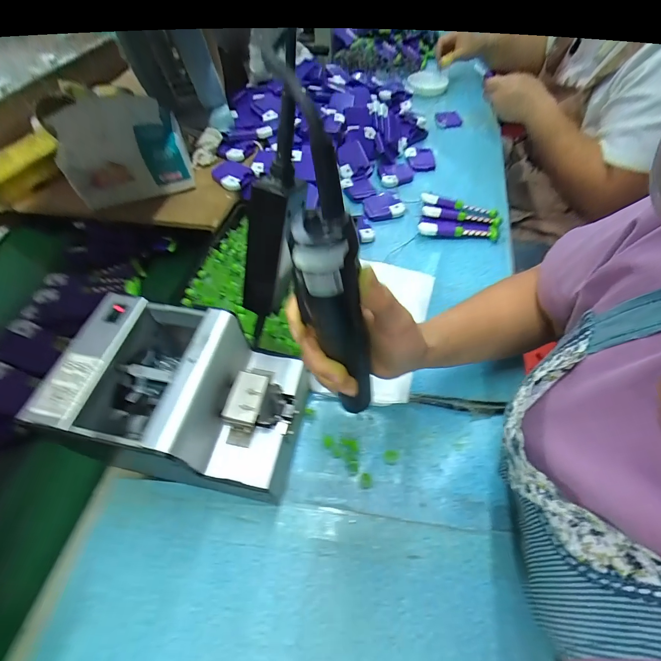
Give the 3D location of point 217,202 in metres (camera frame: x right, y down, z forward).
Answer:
(-0.177, -0.199, 0.542)

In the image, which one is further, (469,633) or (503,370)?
(503,370)

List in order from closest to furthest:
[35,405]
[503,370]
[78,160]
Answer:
[35,405]
[503,370]
[78,160]

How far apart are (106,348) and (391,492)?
0.293 metres

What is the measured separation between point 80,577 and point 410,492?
1.046 feet

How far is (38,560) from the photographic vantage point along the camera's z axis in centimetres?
35.9

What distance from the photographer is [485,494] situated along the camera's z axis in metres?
0.346

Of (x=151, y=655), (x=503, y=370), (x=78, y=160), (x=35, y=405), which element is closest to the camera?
(x=35, y=405)

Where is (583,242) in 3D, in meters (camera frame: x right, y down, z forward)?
(0.218, -0.076, 0.300)

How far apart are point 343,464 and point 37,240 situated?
28.97 inches

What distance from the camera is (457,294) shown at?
494 millimetres

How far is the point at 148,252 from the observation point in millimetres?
557

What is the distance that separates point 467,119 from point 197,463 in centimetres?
93.9

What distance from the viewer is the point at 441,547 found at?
0.324 meters

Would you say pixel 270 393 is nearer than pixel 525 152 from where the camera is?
Yes

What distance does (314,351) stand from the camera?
10.08 inches

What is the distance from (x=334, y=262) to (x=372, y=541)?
276 millimetres

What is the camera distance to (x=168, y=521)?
13.52 inches

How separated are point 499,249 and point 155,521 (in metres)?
0.576

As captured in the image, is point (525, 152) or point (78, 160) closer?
point (78, 160)

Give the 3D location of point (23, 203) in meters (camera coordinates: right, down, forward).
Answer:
(-0.525, -0.217, 0.597)

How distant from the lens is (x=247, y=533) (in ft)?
1.095

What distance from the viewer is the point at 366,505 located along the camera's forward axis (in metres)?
0.342
